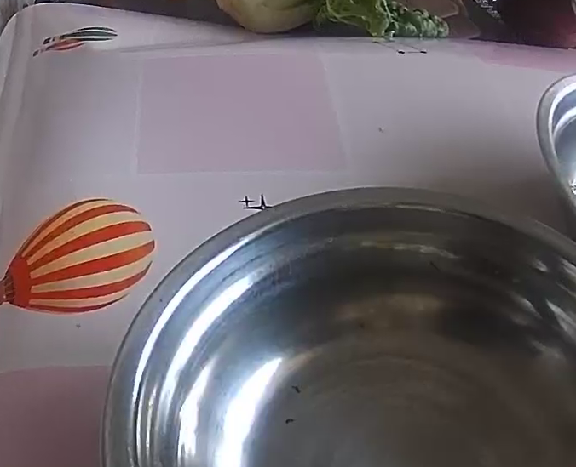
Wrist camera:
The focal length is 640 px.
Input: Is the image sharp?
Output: No, it's somewhat soft
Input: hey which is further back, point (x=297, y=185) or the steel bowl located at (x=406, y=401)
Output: point (x=297, y=185)
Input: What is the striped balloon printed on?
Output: The pink and white table surface
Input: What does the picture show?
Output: Shiny metal bowls sit on a pink and white surface printed with hot air balloons, with a leafy green vegetable at the top edge.
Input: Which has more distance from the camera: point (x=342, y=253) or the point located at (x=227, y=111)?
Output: point located at (x=227, y=111)
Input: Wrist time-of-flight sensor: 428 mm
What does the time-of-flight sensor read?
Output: The time-of-flight sensor reads 428 mm.
